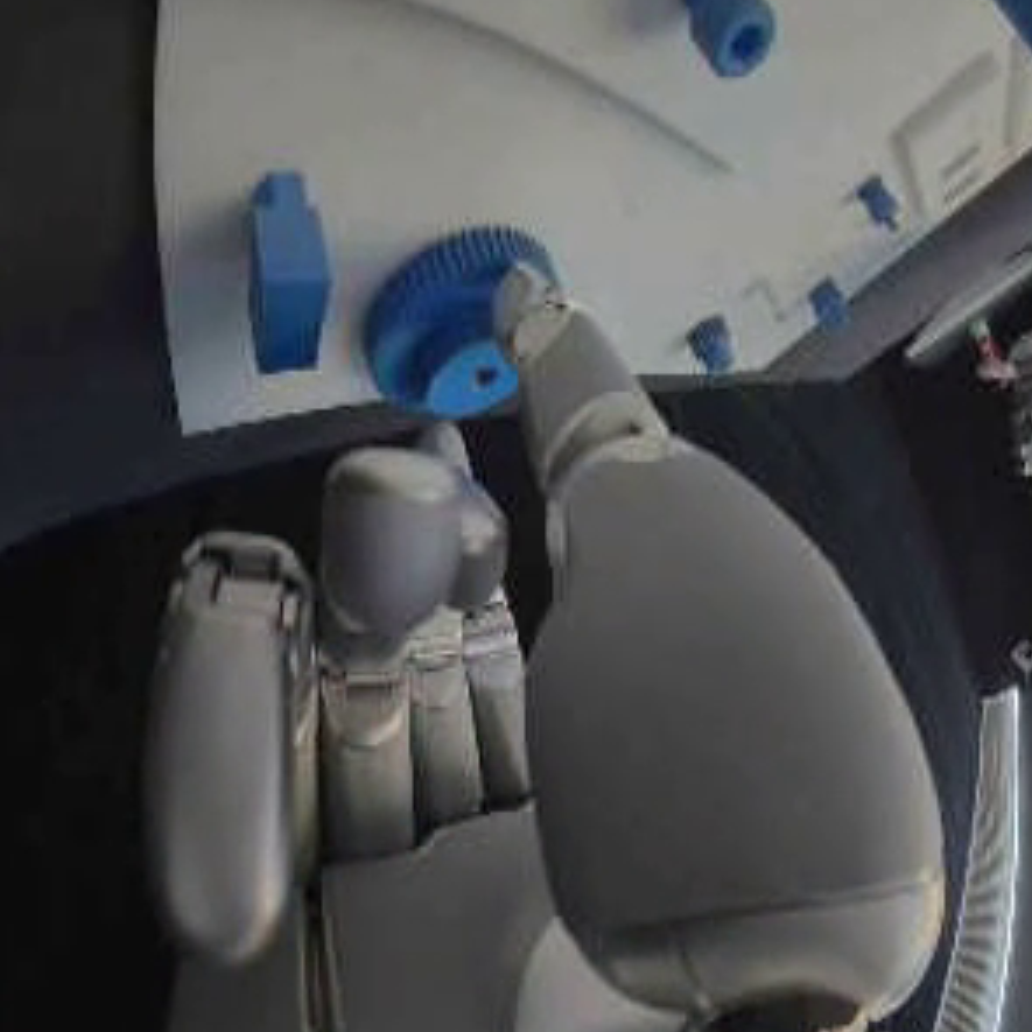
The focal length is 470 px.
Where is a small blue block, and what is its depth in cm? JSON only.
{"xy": [285, 271], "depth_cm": 6.5}
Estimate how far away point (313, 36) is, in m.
0.05
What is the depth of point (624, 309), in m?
0.19
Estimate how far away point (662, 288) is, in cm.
18.3
